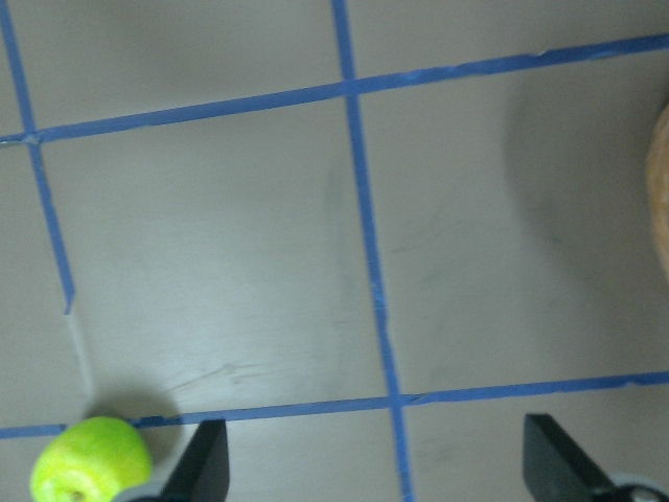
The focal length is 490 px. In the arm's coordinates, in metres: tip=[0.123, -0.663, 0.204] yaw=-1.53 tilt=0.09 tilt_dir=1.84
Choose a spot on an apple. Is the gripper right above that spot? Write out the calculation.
Apple: pixel (98, 459)
Spot straight below the gripper: (378, 292)
Error right in the image ≈ -0.204 m
Error up in the image ≈ -0.115 m
Image right, in the arm's axes = (cos(yaw), sin(yaw)) = (cos(-1.53), sin(-1.53)) = (0.041, -0.999)
Image up, in the arm's axes = (-sin(yaw), cos(yaw)) = (0.999, 0.041)
Move = error right · image right + error up · image up = -0.204 · (0.041, -0.999) + (-0.115) · (0.999, 0.041) = (-0.123, 0.199) m
Target = tip + move = (0.123, -0.663) + (-0.123, 0.199) = (0.000, -0.464) m
Length of the move = √((-0.123)² + 0.199²) = 0.234 m
Lined up (within 0.02 m)? 0.234 ≥ 0.02, so no
